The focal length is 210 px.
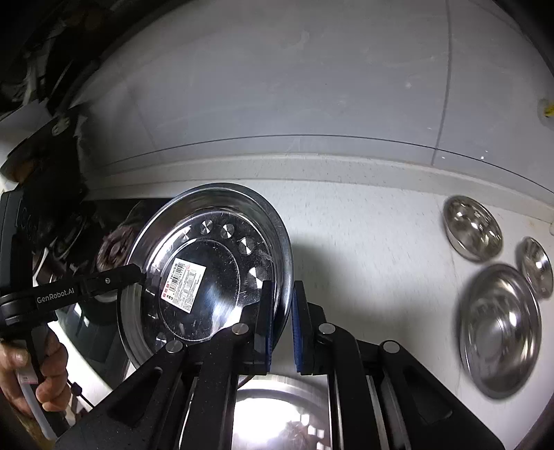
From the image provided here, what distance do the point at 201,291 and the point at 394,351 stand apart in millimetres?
152

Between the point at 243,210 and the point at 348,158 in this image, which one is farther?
the point at 348,158

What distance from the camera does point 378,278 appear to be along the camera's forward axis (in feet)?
0.755

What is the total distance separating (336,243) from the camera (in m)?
0.271

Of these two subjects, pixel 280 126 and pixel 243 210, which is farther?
pixel 280 126

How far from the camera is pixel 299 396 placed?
164 millimetres

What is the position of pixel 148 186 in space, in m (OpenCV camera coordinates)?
(-0.351, -0.125, 0.486)

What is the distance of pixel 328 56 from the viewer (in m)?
0.214

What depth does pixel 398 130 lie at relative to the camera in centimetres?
26.9

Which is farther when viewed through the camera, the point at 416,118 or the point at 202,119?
the point at 202,119

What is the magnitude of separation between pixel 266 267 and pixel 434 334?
0.669 feet

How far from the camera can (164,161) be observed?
48.0 cm

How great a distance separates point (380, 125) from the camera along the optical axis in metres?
0.276

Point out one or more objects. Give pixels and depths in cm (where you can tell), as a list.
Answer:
- small bowl [473,227]
- tiled wall [312,87]: 26.2 cm
- larger dish [500,329]

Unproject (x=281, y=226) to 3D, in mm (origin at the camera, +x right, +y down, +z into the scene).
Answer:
(2, -5, 141)

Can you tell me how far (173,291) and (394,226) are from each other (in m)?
0.286

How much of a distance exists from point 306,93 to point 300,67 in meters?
0.044

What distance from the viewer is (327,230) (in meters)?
0.288
